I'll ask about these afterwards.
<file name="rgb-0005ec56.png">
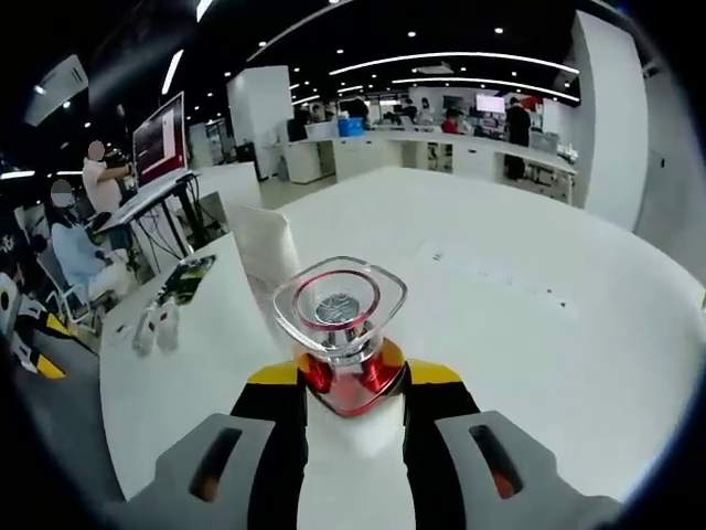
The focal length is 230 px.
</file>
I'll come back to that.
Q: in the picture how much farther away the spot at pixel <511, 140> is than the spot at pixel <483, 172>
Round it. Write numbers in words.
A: one hundred eighteen centimetres
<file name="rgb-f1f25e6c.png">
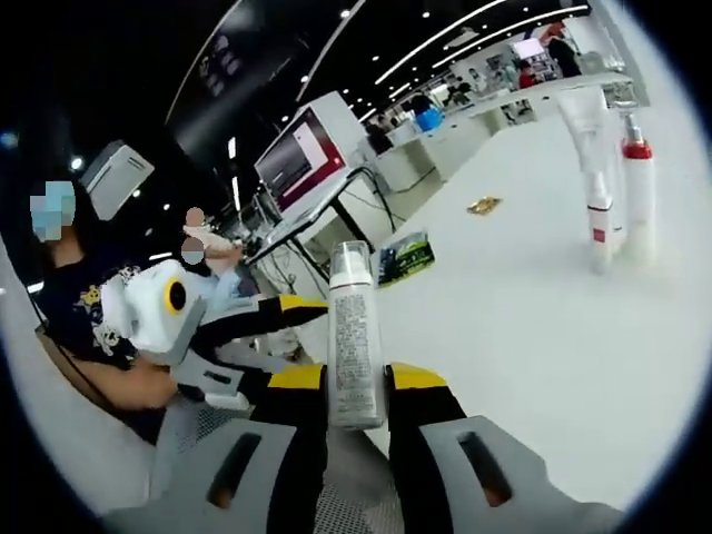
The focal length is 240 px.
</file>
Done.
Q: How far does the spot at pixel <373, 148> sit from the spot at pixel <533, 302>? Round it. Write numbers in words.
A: three hundred ninety-six centimetres
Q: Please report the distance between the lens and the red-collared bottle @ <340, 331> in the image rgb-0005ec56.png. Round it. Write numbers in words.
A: eight centimetres
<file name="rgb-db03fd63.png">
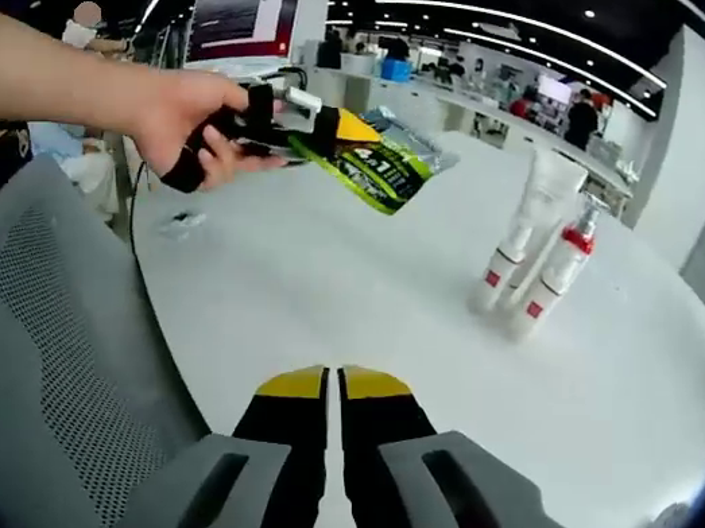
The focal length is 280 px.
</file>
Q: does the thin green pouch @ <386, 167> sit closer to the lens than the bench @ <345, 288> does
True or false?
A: true
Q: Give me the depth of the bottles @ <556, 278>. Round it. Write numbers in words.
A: twenty-two centimetres
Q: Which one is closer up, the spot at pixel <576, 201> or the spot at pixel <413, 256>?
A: the spot at pixel <576, 201>
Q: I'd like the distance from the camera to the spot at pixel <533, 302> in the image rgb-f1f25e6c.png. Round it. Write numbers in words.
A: twenty centimetres
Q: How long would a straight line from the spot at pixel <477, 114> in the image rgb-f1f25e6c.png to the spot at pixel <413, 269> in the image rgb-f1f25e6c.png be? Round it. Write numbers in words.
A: two hundred seventy-two centimetres
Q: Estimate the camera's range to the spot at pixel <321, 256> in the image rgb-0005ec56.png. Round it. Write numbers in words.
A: forty-one centimetres
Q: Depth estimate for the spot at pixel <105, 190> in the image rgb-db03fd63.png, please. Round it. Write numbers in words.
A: one hundred eight centimetres
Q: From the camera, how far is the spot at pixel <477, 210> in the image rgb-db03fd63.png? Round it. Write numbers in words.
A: fifty centimetres
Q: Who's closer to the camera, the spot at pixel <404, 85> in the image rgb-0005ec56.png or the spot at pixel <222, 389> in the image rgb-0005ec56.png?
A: the spot at pixel <222, 389> in the image rgb-0005ec56.png
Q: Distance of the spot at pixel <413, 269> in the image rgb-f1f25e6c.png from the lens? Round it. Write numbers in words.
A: forty-one centimetres
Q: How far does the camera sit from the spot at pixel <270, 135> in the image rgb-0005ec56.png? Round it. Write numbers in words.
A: three hundred eighty-seven centimetres
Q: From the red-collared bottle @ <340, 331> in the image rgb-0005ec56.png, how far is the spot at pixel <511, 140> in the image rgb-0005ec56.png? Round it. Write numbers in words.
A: four hundred fifty-three centimetres
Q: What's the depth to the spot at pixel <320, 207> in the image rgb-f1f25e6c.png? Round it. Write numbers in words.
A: forty-nine centimetres
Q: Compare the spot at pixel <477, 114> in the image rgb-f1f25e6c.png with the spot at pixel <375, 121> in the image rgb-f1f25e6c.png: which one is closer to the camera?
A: the spot at pixel <477, 114> in the image rgb-f1f25e6c.png
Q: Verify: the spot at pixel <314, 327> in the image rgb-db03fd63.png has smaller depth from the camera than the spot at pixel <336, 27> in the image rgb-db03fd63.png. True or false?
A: true
